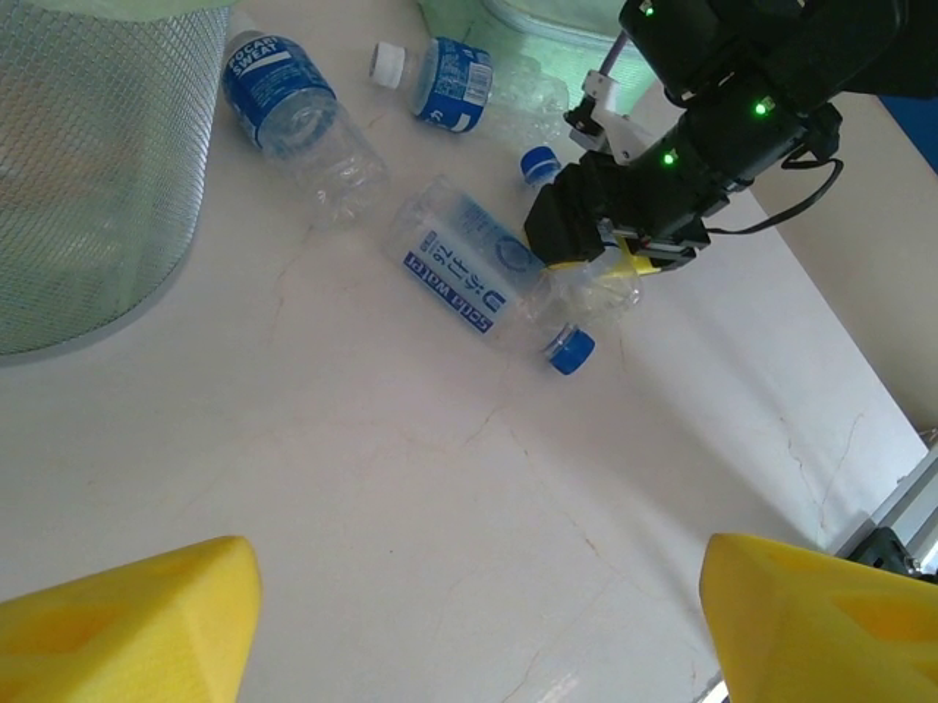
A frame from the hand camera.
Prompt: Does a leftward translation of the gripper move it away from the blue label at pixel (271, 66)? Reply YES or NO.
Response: NO

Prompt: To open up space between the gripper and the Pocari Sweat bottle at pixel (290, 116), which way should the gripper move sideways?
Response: right

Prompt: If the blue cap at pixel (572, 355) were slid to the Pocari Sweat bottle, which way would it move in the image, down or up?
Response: up

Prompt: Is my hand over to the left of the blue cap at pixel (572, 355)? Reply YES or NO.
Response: YES

